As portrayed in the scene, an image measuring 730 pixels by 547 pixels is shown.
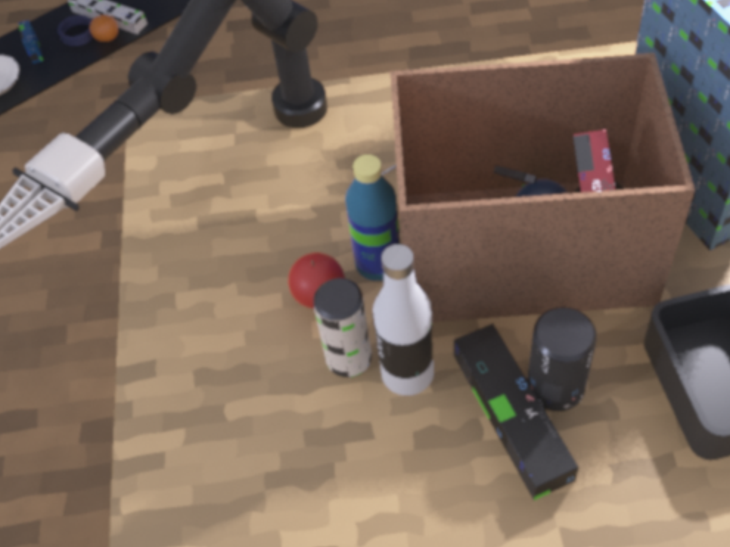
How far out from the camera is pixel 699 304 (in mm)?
1105

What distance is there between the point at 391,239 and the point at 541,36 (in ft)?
5.169

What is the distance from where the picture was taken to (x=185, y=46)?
46.42 inches

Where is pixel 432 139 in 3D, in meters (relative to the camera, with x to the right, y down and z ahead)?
(0.083, -0.163, 1.193)

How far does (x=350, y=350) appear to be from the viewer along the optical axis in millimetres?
1087

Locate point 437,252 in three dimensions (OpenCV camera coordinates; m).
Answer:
(0.078, -0.022, 1.056)

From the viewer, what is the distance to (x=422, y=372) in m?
1.089

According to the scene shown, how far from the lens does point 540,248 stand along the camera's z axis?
1.056m

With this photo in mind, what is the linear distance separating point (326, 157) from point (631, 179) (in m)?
0.405

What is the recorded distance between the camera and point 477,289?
111.9 centimetres

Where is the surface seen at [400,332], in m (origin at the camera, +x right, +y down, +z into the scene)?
(0.037, 0.060, 1.008)

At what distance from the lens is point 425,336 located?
3.397 feet

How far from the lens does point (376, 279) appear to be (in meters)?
1.210

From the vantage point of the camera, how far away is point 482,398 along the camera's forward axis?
1.085 m

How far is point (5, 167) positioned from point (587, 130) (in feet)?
5.545
